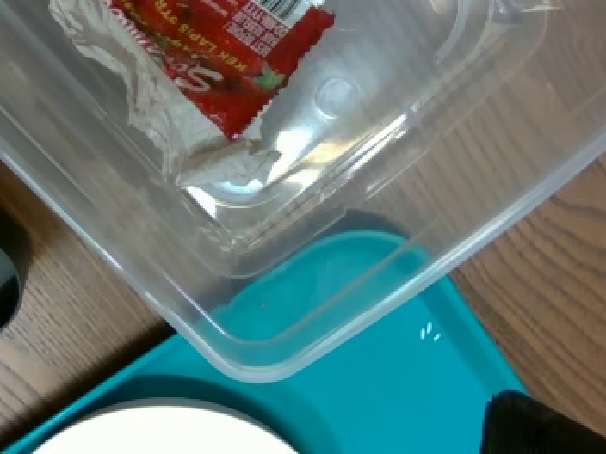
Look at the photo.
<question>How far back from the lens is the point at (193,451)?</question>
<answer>29.6 centimetres</answer>
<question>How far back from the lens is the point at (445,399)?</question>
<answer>32.2 centimetres</answer>
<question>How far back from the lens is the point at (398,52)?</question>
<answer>25.7 centimetres</answer>
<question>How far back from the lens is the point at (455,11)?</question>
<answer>25.6 centimetres</answer>
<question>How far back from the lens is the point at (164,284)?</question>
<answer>17.8 centimetres</answer>
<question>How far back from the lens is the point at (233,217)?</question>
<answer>26.7 centimetres</answer>
